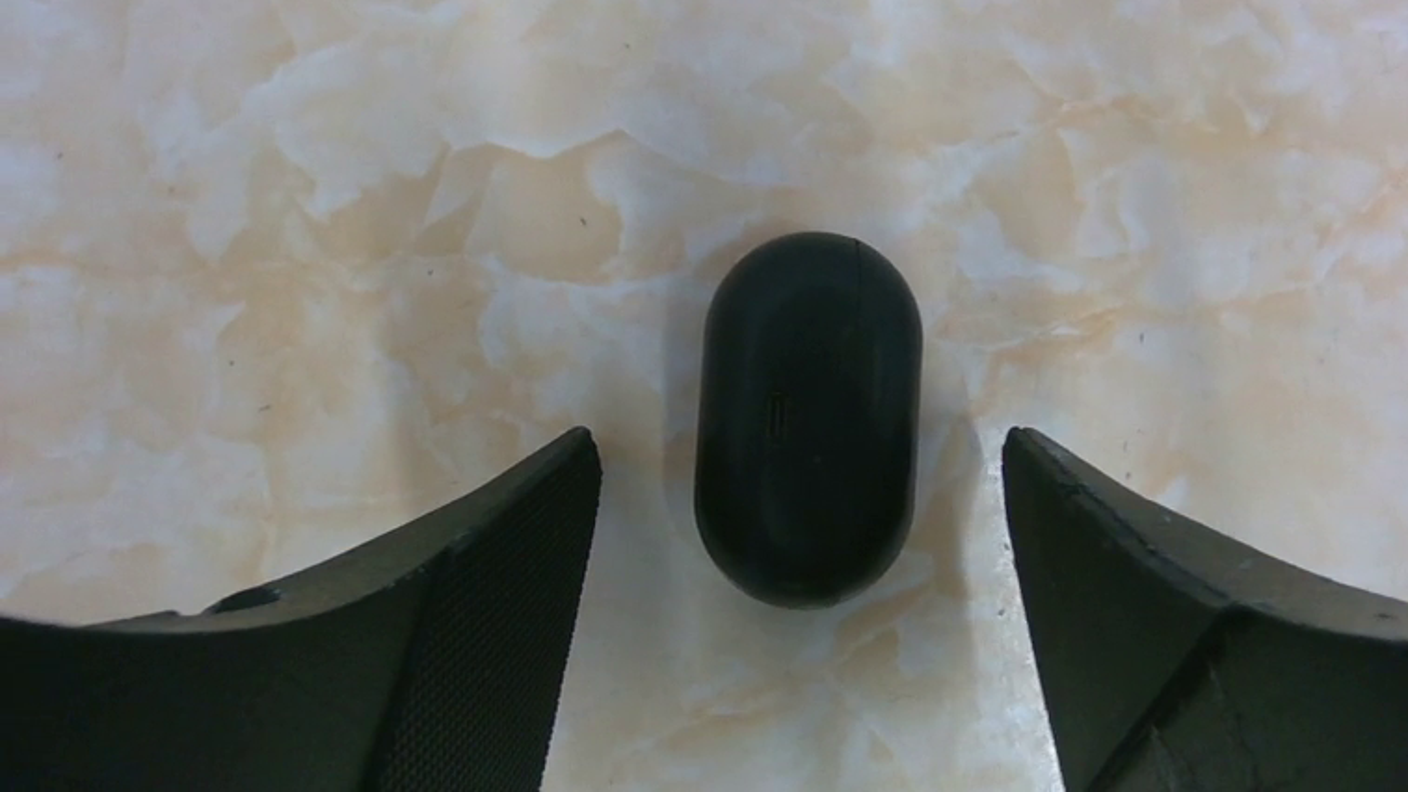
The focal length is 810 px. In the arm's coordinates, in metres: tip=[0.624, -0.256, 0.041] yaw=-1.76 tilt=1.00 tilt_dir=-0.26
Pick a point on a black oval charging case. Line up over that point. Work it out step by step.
Black oval charging case: at (813, 318)
Going straight down, the gripper lands at: (801, 450)
Error right in the image ≈ 0.001 m
Error up in the image ≈ 0.023 m
Image right, in the arm's axes = (cos(yaw), sin(yaw)) = (cos(-1.76), sin(-1.76)) = (-0.188, -0.982)
Image up, in the arm's axes = (-sin(yaw), cos(yaw)) = (0.982, -0.188)
Move = error right × image right + error up × image up = 0.001 × (-0.188, -0.982) + 0.023 × (0.982, -0.188) = (0.022, -0.005) m
Target = tip + move = (0.624, -0.256) + (0.022, -0.005) = (0.646, -0.261) m
Distance to move = √(0.022² + (-0.005)²) = 0.023 m
Lined up before moving (within 0.02 m)? 0.023 ≥ 0.02, so no
